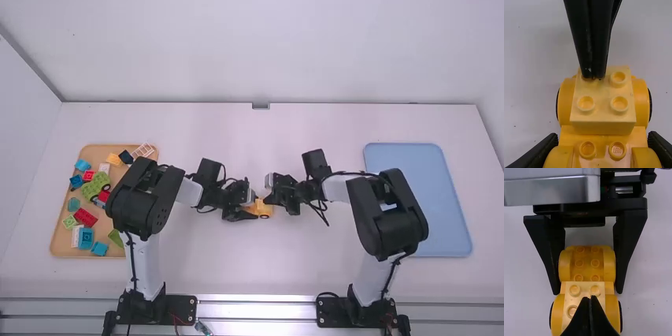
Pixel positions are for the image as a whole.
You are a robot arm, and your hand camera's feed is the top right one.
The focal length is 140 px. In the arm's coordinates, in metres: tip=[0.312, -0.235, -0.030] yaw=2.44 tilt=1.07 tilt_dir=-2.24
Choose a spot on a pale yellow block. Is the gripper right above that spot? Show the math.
Pale yellow block: at (602, 117)
Spot straight below the gripper: (602, 140)
Error right in the image ≈ 0.002 m
Error up in the image ≈ 0.001 m
Image right, in the arm's axes = (cos(yaw), sin(yaw)) = (cos(2.44), sin(2.44)) = (-0.764, 0.645)
Image up, in the arm's axes = (-sin(yaw), cos(yaw)) = (-0.645, -0.764)
Move = error right × image right + error up × image up = 0.002 × (-0.764, 0.645) + 0.001 × (-0.645, -0.764) = (-0.002, 0.001) m
Target = tip + move = (0.312, -0.235) + (-0.002, 0.001) = (0.310, -0.234) m
Length of the move = √((-0.002)² + 0.001²) = 0.002 m
Lined up (within 0.02 m)? 0.002 < 0.02, so yes
